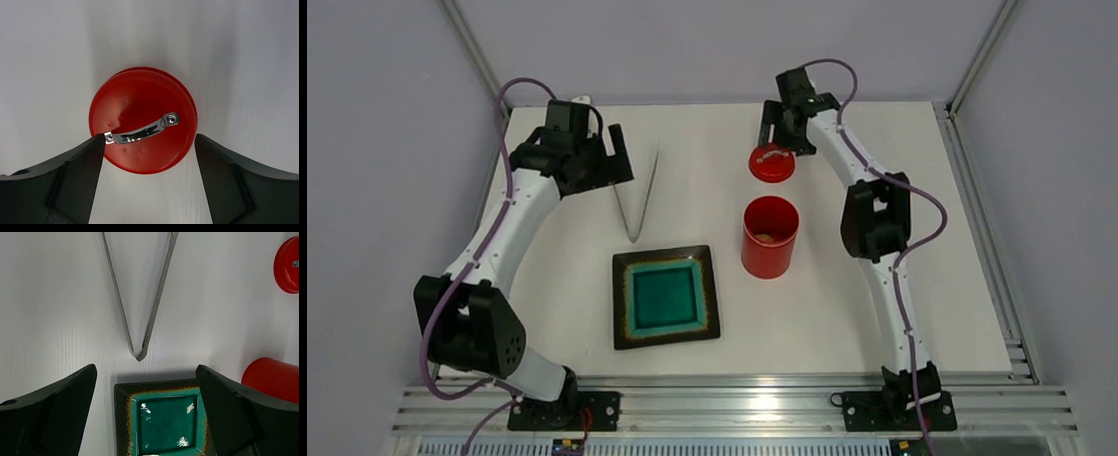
By my estimate, the lid at (287,265) is 0.342 m from the camera.
Measured against the claw, the lid at (287,265) lies right.
